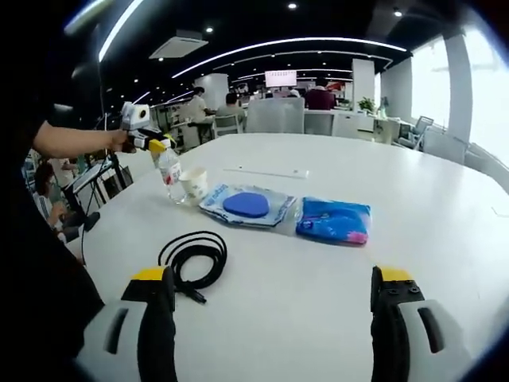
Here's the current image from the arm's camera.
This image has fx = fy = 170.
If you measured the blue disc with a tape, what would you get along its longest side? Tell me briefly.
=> Roughly 107 millimeters at its longest.
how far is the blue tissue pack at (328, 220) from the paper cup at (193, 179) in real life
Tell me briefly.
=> About 308 millimeters.
